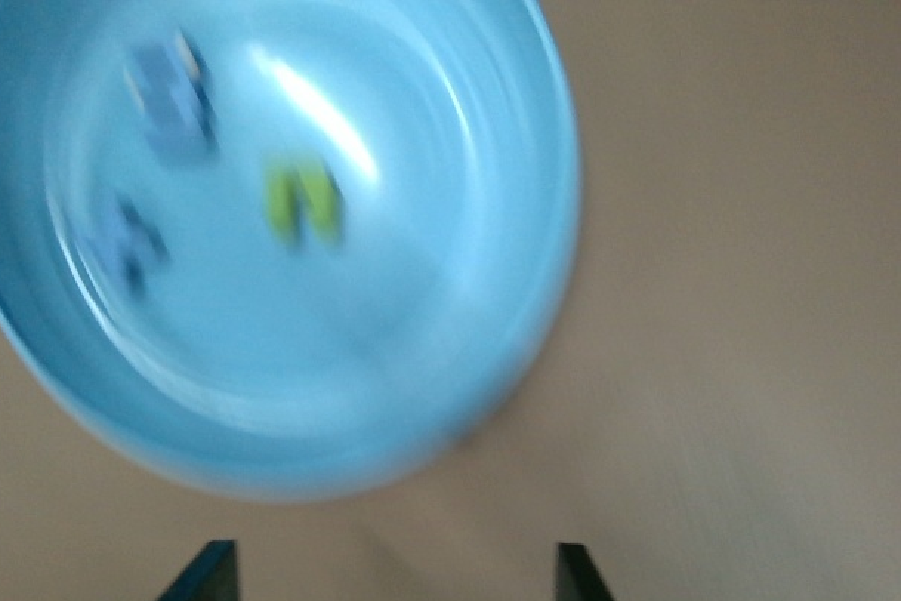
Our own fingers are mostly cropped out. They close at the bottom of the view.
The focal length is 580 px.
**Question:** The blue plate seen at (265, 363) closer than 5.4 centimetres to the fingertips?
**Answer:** No.

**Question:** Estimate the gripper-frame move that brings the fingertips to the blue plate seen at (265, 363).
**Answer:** Left by 5.0 centimetres, then up by 5.8 centimetres, then forward by 4.6 centimetres.

